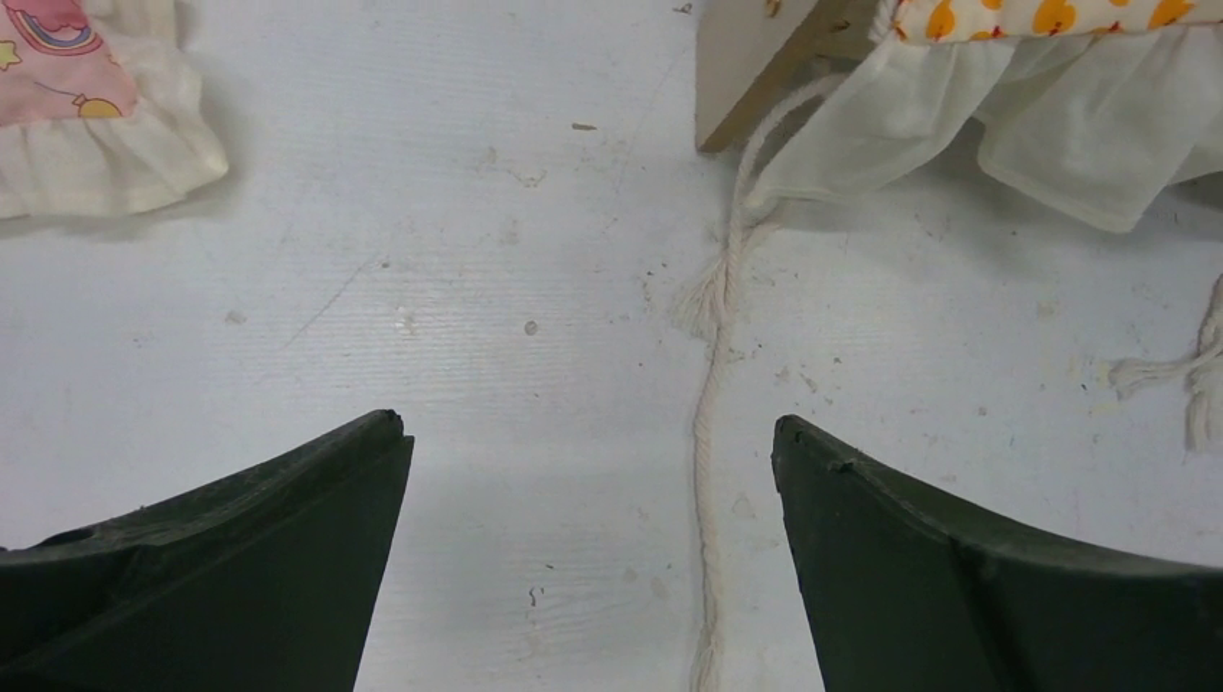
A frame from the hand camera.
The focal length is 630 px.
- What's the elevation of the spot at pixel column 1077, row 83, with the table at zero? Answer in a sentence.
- Measured up from the table, the spot at pixel column 1077, row 83 is at 11.5 centimeters.
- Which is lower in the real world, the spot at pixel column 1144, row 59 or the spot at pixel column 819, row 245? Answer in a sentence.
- Of the spot at pixel column 1144, row 59 and the spot at pixel column 819, row 245, the spot at pixel column 819, row 245 is lower.
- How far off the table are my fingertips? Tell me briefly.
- The fingertips are 16.3 centimeters off the table.
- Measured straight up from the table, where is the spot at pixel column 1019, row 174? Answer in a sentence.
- Measured up from the table, the spot at pixel column 1019, row 174 is at 7.0 centimeters.
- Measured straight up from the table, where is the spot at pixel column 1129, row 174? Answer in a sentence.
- Relative to the table, the height of the spot at pixel column 1129, row 174 is 9.8 centimeters.
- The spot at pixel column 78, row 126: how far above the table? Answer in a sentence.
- Relative to the table, the height of the spot at pixel column 78, row 126 is 3.5 centimeters.
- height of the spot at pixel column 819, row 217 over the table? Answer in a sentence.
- Relative to the table, the height of the spot at pixel column 819, row 217 is 0.0 centimeters.
